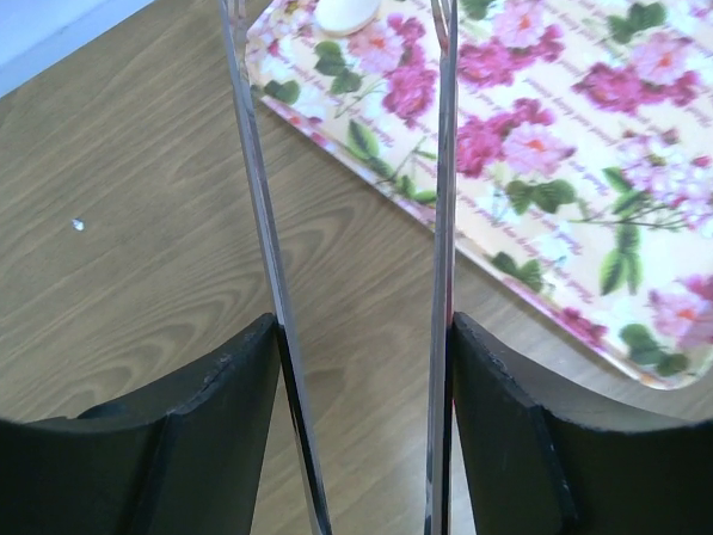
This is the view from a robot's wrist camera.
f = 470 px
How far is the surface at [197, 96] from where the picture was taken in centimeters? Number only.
27.4
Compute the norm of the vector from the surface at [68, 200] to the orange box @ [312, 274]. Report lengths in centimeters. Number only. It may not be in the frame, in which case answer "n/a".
n/a
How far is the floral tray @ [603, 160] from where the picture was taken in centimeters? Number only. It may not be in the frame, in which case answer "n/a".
25.0
